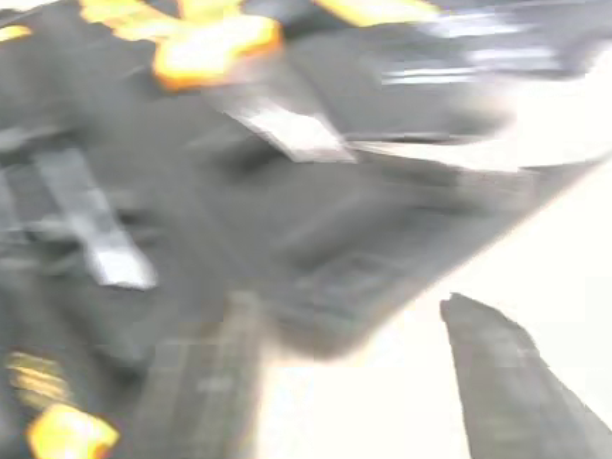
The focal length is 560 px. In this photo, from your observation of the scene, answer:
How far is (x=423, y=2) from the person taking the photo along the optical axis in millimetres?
218

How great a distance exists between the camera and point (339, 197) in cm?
16.7

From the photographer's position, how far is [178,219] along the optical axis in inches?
6.76

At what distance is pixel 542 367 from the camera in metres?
0.067

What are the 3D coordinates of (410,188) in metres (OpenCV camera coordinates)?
(0.031, -0.012, 0.165)

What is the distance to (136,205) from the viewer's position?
18.2 centimetres

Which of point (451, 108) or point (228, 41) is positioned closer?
point (451, 108)

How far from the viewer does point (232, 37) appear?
22.0 cm

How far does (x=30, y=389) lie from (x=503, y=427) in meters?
0.130

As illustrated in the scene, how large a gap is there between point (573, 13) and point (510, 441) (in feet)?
0.516

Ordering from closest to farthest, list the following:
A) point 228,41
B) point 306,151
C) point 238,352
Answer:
point 238,352 → point 306,151 → point 228,41

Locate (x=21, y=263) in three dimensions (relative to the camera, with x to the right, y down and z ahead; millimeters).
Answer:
(-89, 11, 174)

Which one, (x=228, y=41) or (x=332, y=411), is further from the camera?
(x=228, y=41)

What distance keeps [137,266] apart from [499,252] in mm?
105

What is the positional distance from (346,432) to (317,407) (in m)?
0.010

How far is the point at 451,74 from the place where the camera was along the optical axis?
0.188 metres

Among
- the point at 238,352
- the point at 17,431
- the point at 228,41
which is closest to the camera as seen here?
the point at 238,352

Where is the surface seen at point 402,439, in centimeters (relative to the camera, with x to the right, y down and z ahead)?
(2.5, 5.5, 14.1)

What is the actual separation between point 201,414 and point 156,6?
22.7cm

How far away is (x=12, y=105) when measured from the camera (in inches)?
8.72

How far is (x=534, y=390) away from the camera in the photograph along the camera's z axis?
6.2 centimetres

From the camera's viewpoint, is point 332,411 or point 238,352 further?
point 332,411

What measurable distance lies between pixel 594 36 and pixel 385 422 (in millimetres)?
125
